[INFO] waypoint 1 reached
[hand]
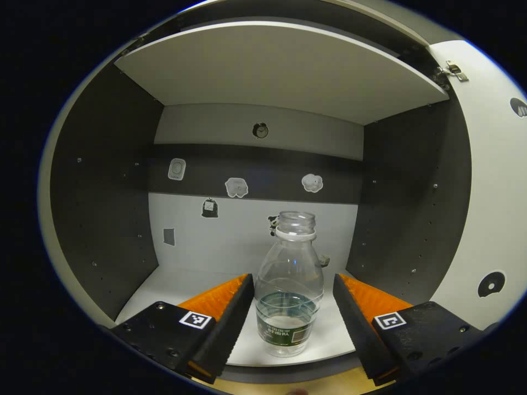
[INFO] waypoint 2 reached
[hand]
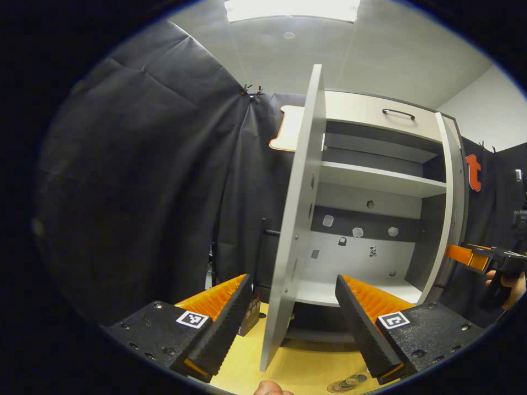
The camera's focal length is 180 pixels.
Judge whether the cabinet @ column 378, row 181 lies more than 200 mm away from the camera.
Yes
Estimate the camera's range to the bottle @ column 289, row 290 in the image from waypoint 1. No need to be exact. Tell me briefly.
That's 119 mm.
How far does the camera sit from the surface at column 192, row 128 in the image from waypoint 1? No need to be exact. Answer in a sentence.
The camera is 328 mm from the surface at column 192, row 128 in the image from waypoint 1.
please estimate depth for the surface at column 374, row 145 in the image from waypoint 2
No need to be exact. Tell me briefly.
530 mm from the camera.
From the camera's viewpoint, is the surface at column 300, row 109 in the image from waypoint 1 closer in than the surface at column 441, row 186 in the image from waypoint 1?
No
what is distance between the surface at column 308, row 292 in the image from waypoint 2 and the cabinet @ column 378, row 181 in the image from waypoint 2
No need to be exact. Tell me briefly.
About 465 mm apart.
